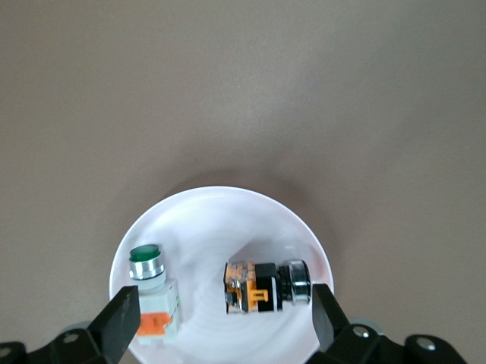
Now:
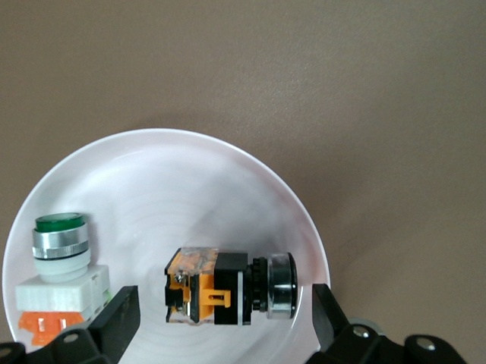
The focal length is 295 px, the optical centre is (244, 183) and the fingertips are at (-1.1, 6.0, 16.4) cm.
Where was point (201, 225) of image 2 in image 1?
[239, 245]
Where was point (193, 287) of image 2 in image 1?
[243, 290]
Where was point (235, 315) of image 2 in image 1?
[271, 305]
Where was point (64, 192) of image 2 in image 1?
[143, 231]
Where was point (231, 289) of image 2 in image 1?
[268, 289]
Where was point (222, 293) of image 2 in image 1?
[262, 292]
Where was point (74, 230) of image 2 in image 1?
[155, 258]
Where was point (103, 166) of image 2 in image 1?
[168, 212]
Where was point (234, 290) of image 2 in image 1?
[269, 289]
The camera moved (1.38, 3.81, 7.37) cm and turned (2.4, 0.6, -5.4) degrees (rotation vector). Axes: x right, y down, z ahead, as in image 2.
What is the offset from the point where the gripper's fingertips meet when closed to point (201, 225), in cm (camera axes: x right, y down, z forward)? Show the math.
Match in image 1: (239, 245)
Lens distortion: small
Without the rotation = (239, 245) rotated by (-2.4, -0.6, 5.4) degrees = (229, 257)
Disparity in y = 257 - 225 = 32 px
Pixels from centre = 257 - 183 = 74 px
Depth = (focal length * move down - pixels from centre * move ahead) / disparity = (295 * 3.81 - 74 * 7.37) / 32 = (1123.95 - 545.38) / 32 = 578.57 / 32 = 18.1 cm
Right of the camera = (x - centre x) * depth / focal length = (201 - 244) * 18.1 / 295 = -2.6 cm
Down from the camera = (y - centre y) * depth / focal length = (225 - 183) * 18.1 / 295 = 2.6 cm
Offset = (right, down, depth) - fingertips = (-2.6, 2.6, 18.1) - (-1.1, 6.0, 16.4) = (-1.5, -3.4, 1.7) cm
Between the fingers? no
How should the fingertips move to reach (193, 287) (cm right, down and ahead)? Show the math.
Match in image 1: (243, 290)
Lens distortion: small
Without the rotation = (243, 290) rotated by (-2.4, -0.6, 5.4) degrees = (229, 303)
Disparity in x = 229 - 193 = 36 px
Pixels from centre = 229 - 244 = -15 px
Depth = (focal length * move right - pixels from centre * move ahead) / disparity = (295 * 1.38 - (-15) * 7.37) / 36 = (407.1 - (-110.55)) / 36 = 517.65 / 36 = 14.4 cm
Right of the camera = (x - centre x) * depth / focal length = (193 - 244) * 14.4 / 295 = -2.5 cm
Down from the camera = (y - centre y) * depth / focal length = (287 - 183) * 14.4 / 295 = 5.1 cm
Offset = (right, down, depth) - fingertips = (-2.5, 5.1, 14.4) - (-1.1, 6.0, 16.4) = (-1.4, -0.9, -2.0) cm
Between the fingers? maybe
